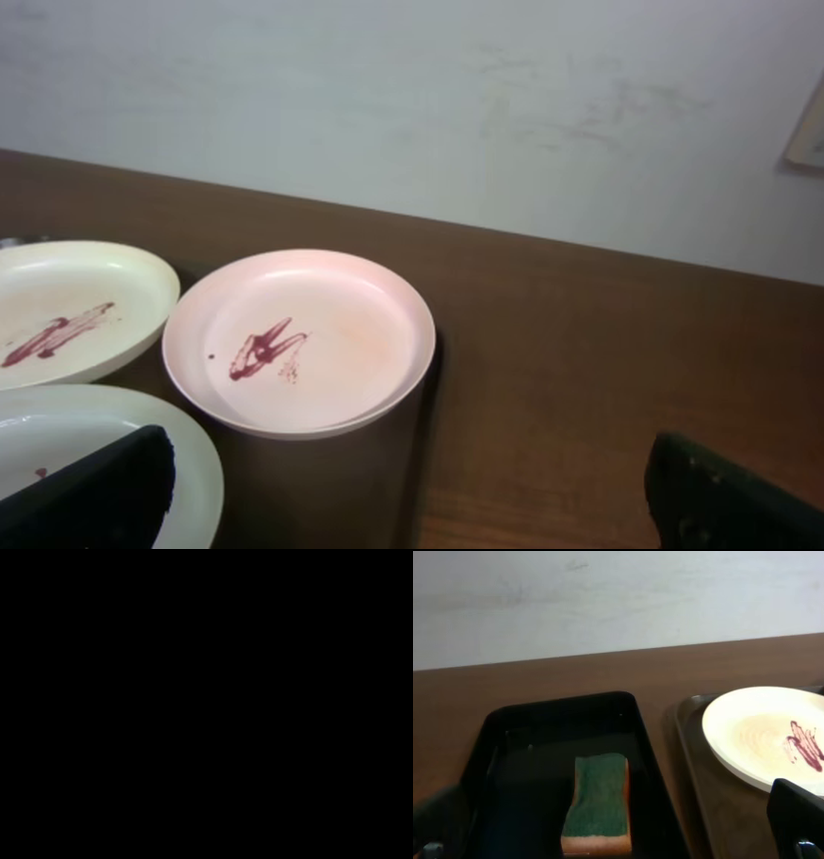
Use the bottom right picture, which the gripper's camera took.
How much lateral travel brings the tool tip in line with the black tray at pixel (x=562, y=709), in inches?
2.9 to the left
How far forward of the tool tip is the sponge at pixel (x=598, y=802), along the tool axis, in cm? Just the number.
12.6
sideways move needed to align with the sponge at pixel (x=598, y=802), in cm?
1.7 to the left
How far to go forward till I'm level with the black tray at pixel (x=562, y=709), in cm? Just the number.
27.5
